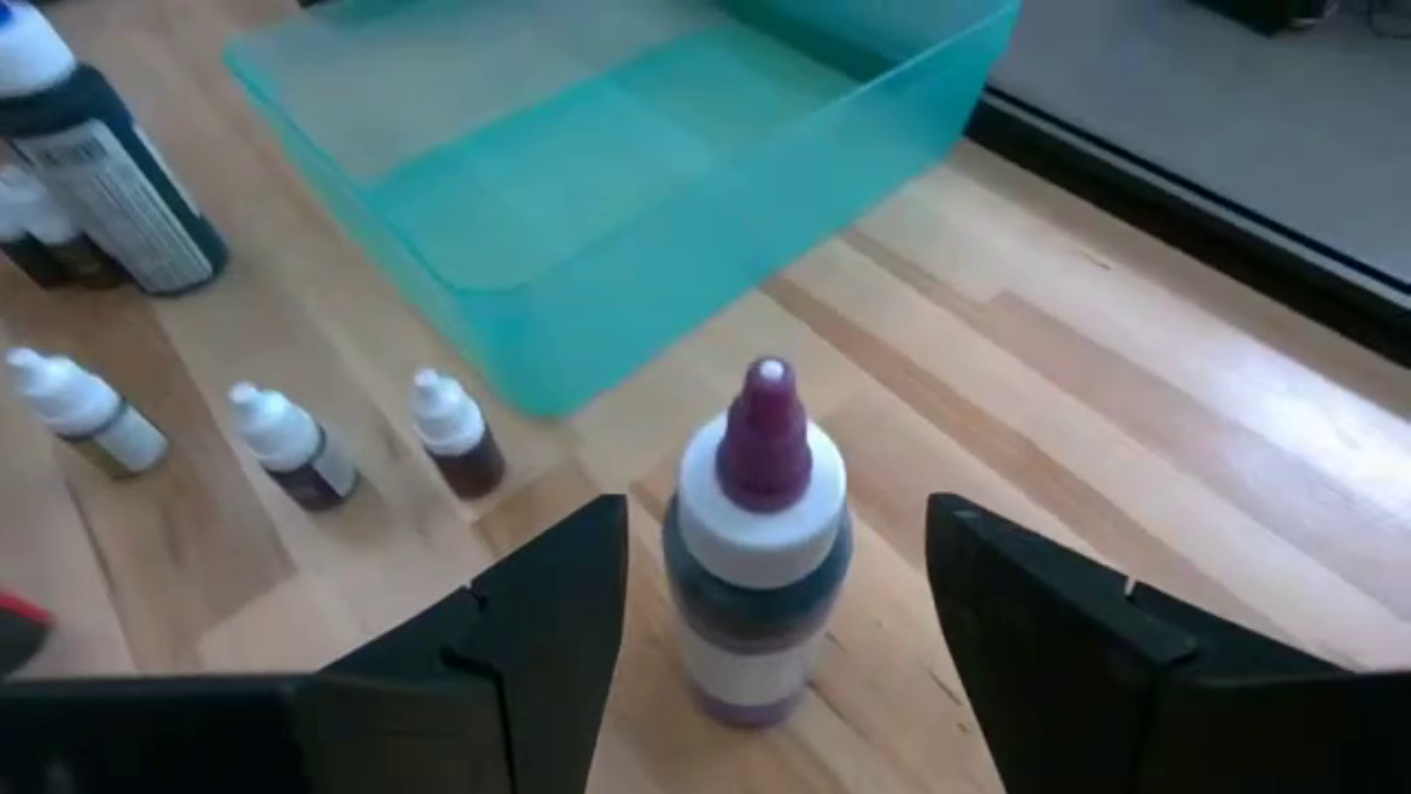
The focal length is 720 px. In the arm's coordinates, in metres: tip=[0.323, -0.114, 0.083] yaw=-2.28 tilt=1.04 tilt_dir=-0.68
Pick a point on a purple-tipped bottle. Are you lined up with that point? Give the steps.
Purple-tipped bottle: at (761, 552)
Spot straight below the gripper: (786, 520)
Error right in the image ≈ -0.003 m
Error up in the image ≈ -0.004 m
Image right, in the arm's axes = (cos(yaw), sin(yaw)) = (cos(-2.28), sin(-2.28)) = (-0.651, -0.759)
Image up, in the arm's axes = (-sin(yaw), cos(yaw)) = (0.759, -0.651)
Move = error right · image right + error up · image up = -0.003 · (-0.651, -0.759) + (-0.004) · (0.759, -0.651) = (-0.001, 0.005) m
Target = tip + move = (0.323, -0.114) + (-0.001, 0.005) = (0.322, -0.109) m
Length of the move = √((-0.001)² + 0.005²) = 0.005 m
Lined up (within 0.02 m)? 0.005 < 0.02, so yes
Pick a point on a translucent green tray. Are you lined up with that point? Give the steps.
Translucent green tray: at (640, 177)
Spot straight below the gripper: (786, 520)
Error right in the image ≈ -0.050 m
Error up in the image ≈ 0.224 m
Image right, in the arm's axes = (cos(yaw), sin(yaw)) = (cos(-2.28), sin(-2.28)) = (-0.651, -0.759)
Image up, in the arm's axes = (-sin(yaw), cos(yaw)) = (0.759, -0.651)
Move = error right · image right + error up · image up = -0.050 · (-0.651, -0.759) + 0.224 · (0.759, -0.651) = (0.203, -0.108) m
Target = tip + move = (0.323, -0.114) + (0.203, -0.108) = (0.526, -0.222) m
Length of the move = √(0.203² + (-0.108)²) = 0.230 m
Lined up (within 0.02 m)? 0.230 ≥ 0.02, so no
